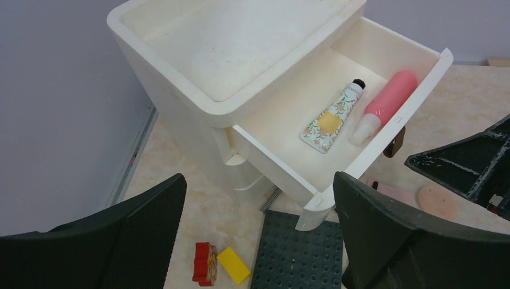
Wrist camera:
Please estimate the fingertips' distance from the yellow brick.
About 279mm
How far the fingers are from the drawer near [372, 52]?
About 304mm
